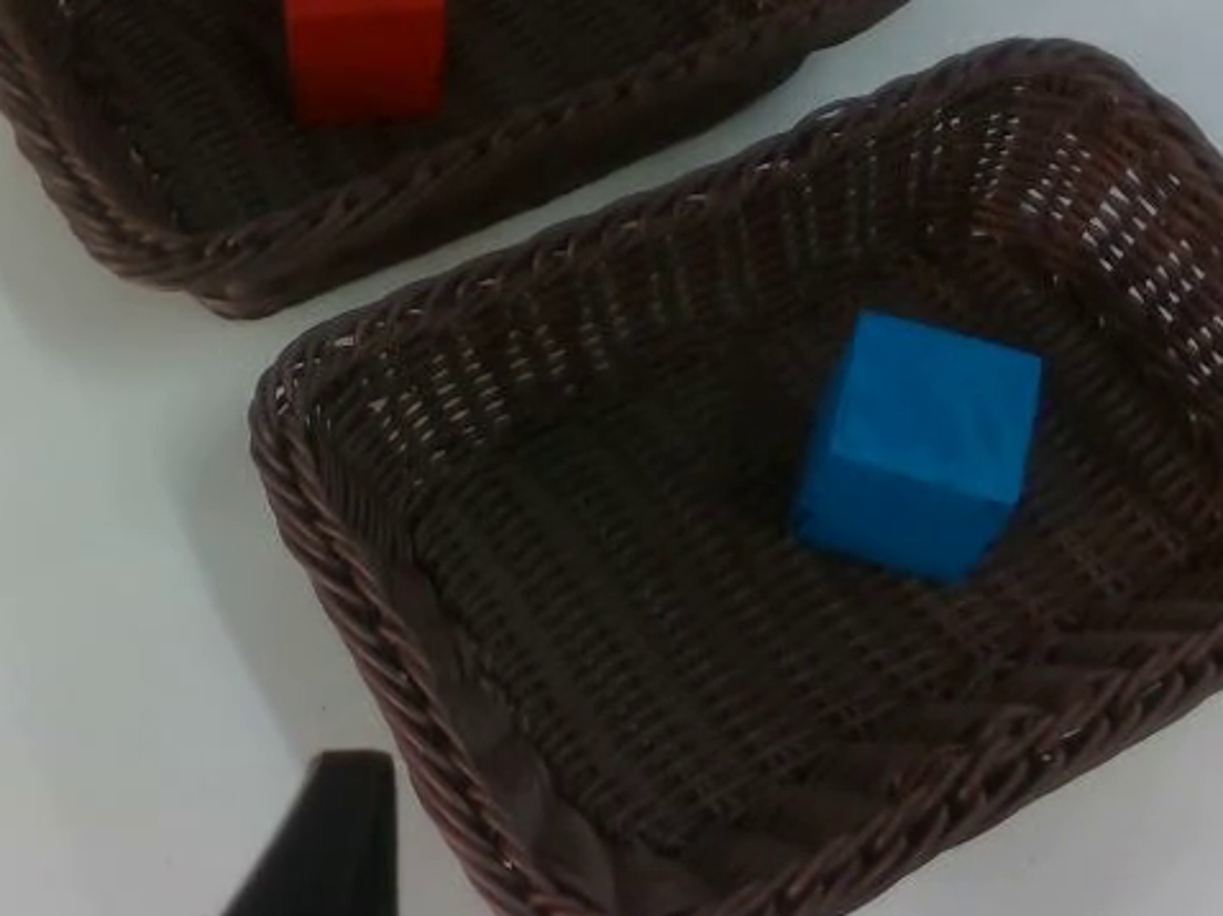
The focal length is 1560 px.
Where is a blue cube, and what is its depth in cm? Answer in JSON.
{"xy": [917, 446], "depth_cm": 41.3}
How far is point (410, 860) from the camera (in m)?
0.42
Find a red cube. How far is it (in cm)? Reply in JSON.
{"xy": [362, 1], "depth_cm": 48.3}
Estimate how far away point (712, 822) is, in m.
0.41
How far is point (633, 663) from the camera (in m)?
0.43
